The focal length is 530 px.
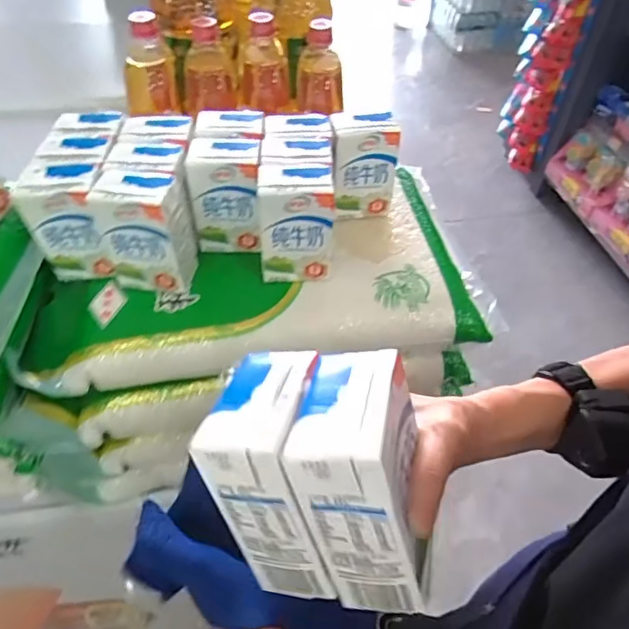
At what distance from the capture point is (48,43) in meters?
1.586

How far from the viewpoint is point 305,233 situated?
1.555 ft

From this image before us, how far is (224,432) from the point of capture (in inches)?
9.11

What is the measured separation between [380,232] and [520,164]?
6.473ft

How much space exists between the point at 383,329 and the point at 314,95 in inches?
24.03

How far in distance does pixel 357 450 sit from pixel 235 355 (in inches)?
11.41

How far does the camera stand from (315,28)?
86.0 cm

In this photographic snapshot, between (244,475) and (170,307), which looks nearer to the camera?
(244,475)

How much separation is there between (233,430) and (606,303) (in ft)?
6.656

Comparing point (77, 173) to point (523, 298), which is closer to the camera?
point (77, 173)

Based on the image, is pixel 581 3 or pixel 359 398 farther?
pixel 581 3

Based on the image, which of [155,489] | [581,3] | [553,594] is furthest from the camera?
[581,3]

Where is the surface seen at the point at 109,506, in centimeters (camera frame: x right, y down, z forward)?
(-22.4, 20.7, 61.0)

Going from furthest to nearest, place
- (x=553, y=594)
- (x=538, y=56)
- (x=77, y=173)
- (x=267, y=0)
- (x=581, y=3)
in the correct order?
(x=538, y=56) > (x=581, y=3) > (x=267, y=0) > (x=77, y=173) > (x=553, y=594)

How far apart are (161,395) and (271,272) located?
156 millimetres

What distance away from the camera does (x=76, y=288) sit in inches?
21.52

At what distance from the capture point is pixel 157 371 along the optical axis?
48.3 centimetres

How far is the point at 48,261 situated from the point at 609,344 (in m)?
1.859

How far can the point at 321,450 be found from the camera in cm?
21.0

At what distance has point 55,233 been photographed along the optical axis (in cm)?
48.1

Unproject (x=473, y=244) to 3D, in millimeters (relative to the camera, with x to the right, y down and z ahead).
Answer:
(644, -291, 2135)

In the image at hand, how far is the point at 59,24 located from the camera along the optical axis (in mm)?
1564

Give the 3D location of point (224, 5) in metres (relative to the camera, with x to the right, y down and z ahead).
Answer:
(-0.167, -0.576, 0.959)
